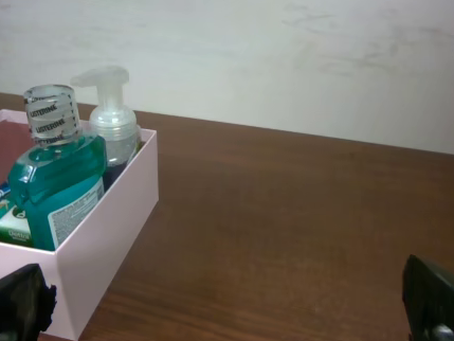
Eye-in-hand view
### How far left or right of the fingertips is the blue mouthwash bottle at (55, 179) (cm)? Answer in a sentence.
The horizontal offset in the image from the tool tip to the blue mouthwash bottle at (55, 179) is 10.7 cm to the left.

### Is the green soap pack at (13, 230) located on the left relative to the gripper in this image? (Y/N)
Y.

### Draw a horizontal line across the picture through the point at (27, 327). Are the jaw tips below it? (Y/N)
N.

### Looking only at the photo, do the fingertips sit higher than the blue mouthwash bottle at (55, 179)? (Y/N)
N.

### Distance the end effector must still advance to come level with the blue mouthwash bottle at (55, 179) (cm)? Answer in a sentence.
Looking down the gripper's axis, the fingertips are behind the blue mouthwash bottle at (55, 179) by 13.4 cm.

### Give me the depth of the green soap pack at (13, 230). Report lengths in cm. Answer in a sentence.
The distance between the camera and the green soap pack at (13, 230) comes out to 32.5 cm.

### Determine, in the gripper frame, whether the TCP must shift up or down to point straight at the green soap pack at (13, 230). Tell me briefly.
Move the gripper down.

